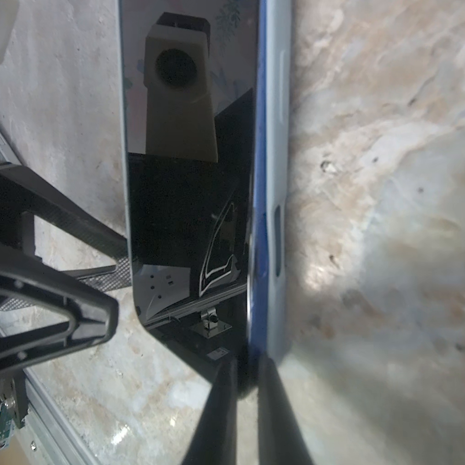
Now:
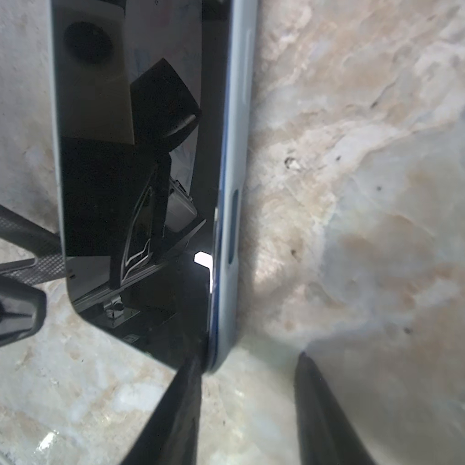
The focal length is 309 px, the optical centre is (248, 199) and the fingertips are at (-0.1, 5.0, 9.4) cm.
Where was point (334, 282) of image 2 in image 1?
[375, 290]
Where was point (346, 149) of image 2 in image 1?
[383, 150]
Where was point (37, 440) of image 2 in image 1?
[106, 426]
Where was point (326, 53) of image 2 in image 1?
[359, 54]
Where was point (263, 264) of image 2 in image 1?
[301, 269]
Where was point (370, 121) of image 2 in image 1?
[408, 119]
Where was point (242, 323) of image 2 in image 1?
[287, 330]
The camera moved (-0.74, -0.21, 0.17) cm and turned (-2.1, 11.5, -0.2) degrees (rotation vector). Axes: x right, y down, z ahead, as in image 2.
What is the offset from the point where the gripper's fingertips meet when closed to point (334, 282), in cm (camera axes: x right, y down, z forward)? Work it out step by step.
In image 1: (375, 290)
Lens distortion: small
With the camera's turn undone = (375, 290) rotated by (2.1, -11.5, 0.2) degrees = (306, 273)
Disparity in x = 306 - 334 = -28 px
Pixels from centre = 306 - 248 = 58 px
Depth = (focal length * move right - pixels from centre * move ahead) / disparity = (309 * (-0.74) - 58 * 0.17) / (-28) = (-228.66 - 9.86) / (-28) = -238.52 / (-28) = 8.5 cm
Right of the camera = (x - centre x) * depth / focal length = (334 - 248) * 8.5 / 309 = 2.4 cm
Down from the camera = (y - centre y) * depth / focal length = (282 - 199) * 8.5 / 309 = 2.3 cm
Offset = (right, down, depth) - fingertips = (2.4, 2.3, 8.5) - (-0.1, 5.0, 9.4) = (2.5, -2.7, -0.9) cm
Is that point where the fingertips would close? no
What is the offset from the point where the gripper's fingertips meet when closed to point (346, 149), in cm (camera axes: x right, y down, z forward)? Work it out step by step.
In image 1: (383, 150)
Lens distortion: small
With the camera's turn undone = (383, 150) rotated by (2.1, -11.5, 0.2) degrees = (315, 142)
Disparity in x = 315 - 346 = -31 px
Pixels from centre = 315 - 248 = 67 px
Depth = (focal length * move right - pixels from centre * move ahead) / disparity = (309 * (-0.74) - 67 * 0.17) / (-31) = (-228.66 - 11.39) / (-31) = -240.05 / (-31) = 7.7 cm
Right of the camera = (x - centre x) * depth / focal length = (346 - 248) * 7.7 / 309 = 2.4 cm
Down from the camera = (y - centre y) * depth / focal length = (149 - 199) * 7.7 / 309 = -1.2 cm
Offset = (right, down, depth) - fingertips = (2.4, -1.2, 7.7) - (-0.1, 5.0, 9.4) = (2.5, -6.2, -1.7) cm
Is that point where the fingertips would close? no
